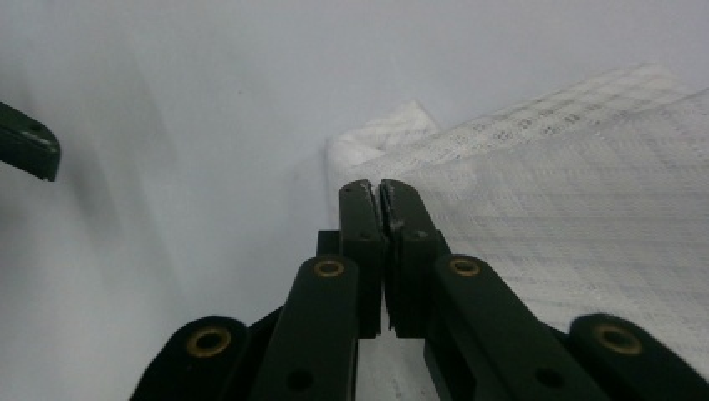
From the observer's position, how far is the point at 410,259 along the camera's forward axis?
7.9 centimetres

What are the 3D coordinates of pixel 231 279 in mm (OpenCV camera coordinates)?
(-49, 32, 145)

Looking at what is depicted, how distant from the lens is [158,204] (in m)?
0.16

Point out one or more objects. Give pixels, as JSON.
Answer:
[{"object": "folded white mesh cloth", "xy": [584, 192]}]

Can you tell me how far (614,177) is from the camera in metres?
0.14

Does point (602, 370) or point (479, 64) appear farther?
point (479, 64)

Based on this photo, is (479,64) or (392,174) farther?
(479,64)

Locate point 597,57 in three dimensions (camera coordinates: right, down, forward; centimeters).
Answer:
(10.9, -6.4, 16.1)

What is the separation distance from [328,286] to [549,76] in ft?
0.49

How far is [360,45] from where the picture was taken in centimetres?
18.2

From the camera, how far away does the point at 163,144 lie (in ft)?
0.57

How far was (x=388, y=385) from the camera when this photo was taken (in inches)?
3.97

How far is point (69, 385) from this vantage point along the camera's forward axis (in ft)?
0.45

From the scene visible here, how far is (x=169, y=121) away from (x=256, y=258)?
8.8 cm

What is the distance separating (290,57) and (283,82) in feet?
0.05

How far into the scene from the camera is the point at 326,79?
17.6cm

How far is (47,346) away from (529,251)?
191mm

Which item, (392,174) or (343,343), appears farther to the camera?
(392,174)
